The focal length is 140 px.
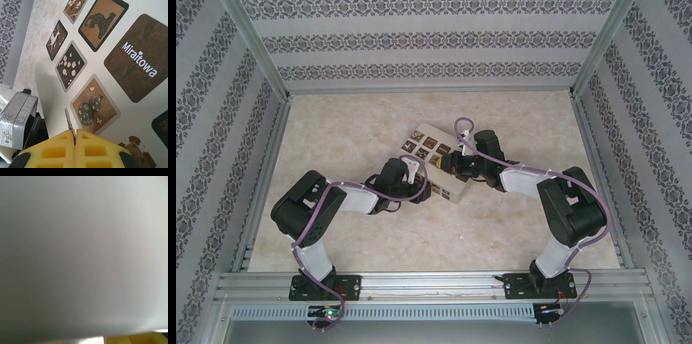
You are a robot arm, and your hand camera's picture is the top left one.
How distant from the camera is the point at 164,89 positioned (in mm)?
67

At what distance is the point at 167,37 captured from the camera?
2.74 inches

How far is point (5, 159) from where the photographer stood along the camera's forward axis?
0.14 meters

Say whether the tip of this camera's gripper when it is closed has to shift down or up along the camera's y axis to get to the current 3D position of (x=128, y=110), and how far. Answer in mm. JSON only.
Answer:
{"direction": "up", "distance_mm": 22}

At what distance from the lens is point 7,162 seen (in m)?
0.14

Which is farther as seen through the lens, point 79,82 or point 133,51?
point 79,82

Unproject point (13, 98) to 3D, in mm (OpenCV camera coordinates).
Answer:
(-69, 14, 128)

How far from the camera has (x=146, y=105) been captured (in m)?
0.07

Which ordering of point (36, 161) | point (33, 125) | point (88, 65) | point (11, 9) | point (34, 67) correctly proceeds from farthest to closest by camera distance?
point (11, 9) → point (34, 67) → point (33, 125) → point (88, 65) → point (36, 161)

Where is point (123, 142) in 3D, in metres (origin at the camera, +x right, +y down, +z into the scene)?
(0.022, 0.032, 0.077)

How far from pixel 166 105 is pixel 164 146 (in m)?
0.02

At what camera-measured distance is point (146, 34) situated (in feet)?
0.25

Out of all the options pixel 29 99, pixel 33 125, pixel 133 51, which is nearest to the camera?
pixel 133 51

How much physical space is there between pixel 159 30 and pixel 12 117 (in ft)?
0.39

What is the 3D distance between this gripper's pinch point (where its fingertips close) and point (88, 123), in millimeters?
15

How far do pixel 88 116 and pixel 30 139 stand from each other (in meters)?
0.10

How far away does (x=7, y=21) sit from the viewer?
1.913 ft

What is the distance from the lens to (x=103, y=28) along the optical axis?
0.10 metres

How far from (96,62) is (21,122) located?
0.08 m

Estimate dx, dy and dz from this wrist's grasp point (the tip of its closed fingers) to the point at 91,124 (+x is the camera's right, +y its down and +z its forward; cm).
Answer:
(1.2, -0.8, 0.4)

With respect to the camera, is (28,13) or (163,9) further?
(28,13)

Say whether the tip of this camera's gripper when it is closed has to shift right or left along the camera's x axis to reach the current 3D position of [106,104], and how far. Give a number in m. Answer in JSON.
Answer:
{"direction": "right", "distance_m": 0.021}

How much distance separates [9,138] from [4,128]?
0.50 inches

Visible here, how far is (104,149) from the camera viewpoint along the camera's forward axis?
0.07 metres

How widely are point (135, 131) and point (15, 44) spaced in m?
0.68

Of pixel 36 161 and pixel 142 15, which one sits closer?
pixel 36 161

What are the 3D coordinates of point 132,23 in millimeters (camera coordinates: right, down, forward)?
(29, -36, 85)
